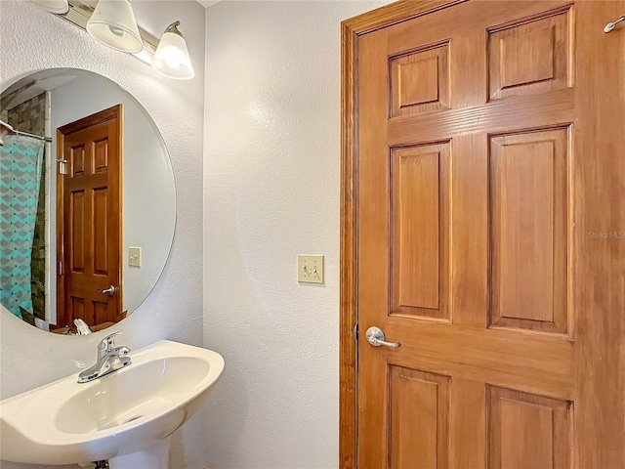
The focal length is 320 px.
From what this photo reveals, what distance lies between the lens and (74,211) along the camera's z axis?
3.51ft

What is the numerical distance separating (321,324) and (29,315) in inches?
35.6

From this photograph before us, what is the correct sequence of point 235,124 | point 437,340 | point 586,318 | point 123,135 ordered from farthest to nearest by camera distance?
point 235,124 → point 123,135 → point 437,340 → point 586,318

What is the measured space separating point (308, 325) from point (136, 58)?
120 cm

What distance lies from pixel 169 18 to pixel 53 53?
532mm

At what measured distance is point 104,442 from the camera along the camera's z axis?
2.44 feet

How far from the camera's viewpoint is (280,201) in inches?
51.0

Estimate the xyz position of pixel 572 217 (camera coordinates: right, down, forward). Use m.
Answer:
(0.67, -0.04, 0.84)

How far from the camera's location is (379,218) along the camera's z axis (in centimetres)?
108

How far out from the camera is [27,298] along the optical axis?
0.94 meters

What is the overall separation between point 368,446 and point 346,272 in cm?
59

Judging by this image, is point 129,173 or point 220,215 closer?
point 129,173

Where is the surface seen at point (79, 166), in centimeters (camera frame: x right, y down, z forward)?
(-77, -22, 107)

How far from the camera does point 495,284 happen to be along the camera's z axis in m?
0.93

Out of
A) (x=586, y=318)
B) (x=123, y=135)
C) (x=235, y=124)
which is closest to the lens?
(x=586, y=318)

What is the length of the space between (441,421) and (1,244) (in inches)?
54.3

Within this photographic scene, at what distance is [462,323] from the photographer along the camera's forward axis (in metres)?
0.96

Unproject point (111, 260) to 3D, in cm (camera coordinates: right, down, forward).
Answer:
(-71, 9, 115)

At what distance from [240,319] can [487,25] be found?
1.35m

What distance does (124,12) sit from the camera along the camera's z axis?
995 mm

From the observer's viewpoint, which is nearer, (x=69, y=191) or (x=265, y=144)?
(x=69, y=191)

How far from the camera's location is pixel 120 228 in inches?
46.2
